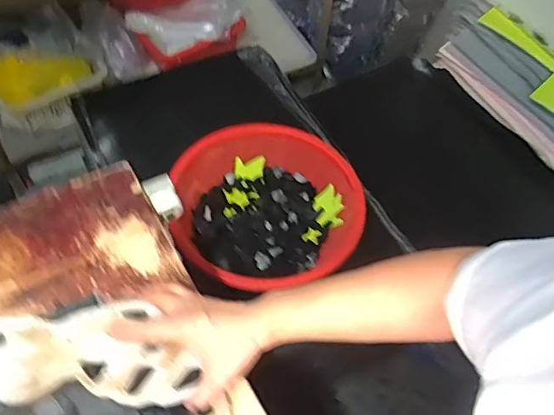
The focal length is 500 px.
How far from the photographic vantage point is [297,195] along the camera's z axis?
1.137 metres

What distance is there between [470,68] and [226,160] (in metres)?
0.964

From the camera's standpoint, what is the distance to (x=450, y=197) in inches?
66.67

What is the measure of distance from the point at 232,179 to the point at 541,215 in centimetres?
97.1

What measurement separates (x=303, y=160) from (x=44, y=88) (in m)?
0.873

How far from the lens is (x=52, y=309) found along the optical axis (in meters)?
0.547

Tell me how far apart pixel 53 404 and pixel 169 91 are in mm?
985

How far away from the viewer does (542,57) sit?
136.0 cm

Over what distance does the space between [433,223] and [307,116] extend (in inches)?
27.61

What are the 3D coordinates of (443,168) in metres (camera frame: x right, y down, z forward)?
(0.553, -0.129, 1.665)

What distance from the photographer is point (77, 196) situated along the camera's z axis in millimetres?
633

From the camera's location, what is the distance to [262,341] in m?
0.464

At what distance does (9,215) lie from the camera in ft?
2.012

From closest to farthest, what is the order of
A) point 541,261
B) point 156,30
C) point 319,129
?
point 541,261 < point 319,129 < point 156,30

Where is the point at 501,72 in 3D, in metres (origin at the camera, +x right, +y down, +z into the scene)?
(0.674, -0.407, 1.508)

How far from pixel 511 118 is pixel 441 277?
122.8cm

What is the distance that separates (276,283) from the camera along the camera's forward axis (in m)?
0.895

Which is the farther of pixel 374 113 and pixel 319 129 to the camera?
pixel 374 113

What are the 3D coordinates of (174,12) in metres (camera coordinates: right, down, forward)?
(-0.338, -0.646, 1.633)

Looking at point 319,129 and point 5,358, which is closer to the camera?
point 5,358

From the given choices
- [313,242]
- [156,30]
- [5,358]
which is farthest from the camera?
[156,30]

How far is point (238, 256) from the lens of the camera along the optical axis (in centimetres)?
103.1

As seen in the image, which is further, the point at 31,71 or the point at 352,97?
the point at 352,97
